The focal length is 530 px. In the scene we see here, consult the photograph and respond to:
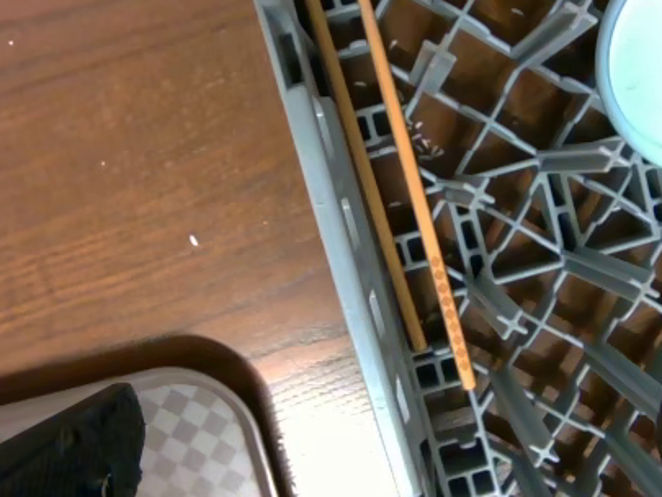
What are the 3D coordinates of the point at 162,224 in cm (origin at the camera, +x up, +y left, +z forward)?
(1.3, 9.1, 30.2)

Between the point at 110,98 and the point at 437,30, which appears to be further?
the point at 110,98

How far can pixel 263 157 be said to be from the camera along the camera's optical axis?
0.956 feet

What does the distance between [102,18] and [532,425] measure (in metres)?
0.294

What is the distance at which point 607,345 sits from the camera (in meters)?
0.266

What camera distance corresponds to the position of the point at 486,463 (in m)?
0.284

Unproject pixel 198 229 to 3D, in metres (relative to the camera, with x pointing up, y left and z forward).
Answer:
(0.010, 0.072, 0.300)

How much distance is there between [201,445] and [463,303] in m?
0.168

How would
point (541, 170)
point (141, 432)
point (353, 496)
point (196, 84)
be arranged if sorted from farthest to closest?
point (353, 496)
point (196, 84)
point (541, 170)
point (141, 432)

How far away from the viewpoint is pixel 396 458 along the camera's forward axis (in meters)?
0.202

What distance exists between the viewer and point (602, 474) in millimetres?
286

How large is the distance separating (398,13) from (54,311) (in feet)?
0.818

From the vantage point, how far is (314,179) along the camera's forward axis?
0.623 feet

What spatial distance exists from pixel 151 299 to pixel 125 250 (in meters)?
0.031

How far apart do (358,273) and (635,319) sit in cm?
18.2

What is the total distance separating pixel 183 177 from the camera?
0.297 meters

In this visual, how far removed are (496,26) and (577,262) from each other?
0.131m

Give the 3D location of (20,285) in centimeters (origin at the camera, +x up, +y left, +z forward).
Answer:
(-2.0, 17.1, 31.4)

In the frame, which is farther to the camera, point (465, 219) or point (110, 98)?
point (110, 98)

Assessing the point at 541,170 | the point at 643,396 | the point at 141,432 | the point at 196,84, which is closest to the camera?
the point at 141,432

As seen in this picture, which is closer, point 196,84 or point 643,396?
point 643,396

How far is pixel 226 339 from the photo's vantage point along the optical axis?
307 mm

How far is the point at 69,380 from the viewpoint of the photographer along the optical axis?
1.047ft
